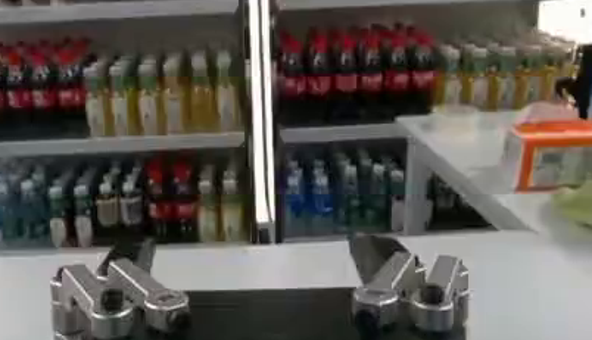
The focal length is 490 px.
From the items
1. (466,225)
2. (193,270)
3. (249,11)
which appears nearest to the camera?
(193,270)

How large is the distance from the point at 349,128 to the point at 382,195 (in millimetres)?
234

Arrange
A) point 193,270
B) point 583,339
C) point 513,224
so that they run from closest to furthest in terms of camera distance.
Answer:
point 583,339 < point 193,270 < point 513,224

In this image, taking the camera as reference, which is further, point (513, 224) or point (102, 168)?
point (102, 168)

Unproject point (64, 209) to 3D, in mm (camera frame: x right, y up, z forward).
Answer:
(-676, -116, 1362)

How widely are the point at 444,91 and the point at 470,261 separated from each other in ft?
2.873

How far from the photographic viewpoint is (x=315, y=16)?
61.83 inches

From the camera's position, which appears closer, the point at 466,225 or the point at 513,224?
the point at 513,224

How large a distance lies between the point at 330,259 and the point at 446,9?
4.332 feet

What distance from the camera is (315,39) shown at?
54.00 inches

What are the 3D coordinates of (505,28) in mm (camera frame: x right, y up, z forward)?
(691, 471, 1668)

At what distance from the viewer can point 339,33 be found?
1.428 metres

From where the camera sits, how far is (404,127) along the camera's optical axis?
1.160 m

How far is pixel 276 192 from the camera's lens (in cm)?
134.1

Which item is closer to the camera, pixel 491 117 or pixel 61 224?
pixel 491 117

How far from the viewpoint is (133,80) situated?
1.307 m

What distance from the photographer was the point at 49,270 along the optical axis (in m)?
0.563

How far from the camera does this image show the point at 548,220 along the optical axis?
0.712 meters

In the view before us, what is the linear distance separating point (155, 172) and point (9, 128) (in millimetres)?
427

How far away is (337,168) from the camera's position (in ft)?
4.805

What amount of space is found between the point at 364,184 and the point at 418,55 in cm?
39.0

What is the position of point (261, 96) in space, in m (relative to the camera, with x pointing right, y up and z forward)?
(-0.088, 0.184, 1.205)

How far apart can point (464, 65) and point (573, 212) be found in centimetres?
77.1
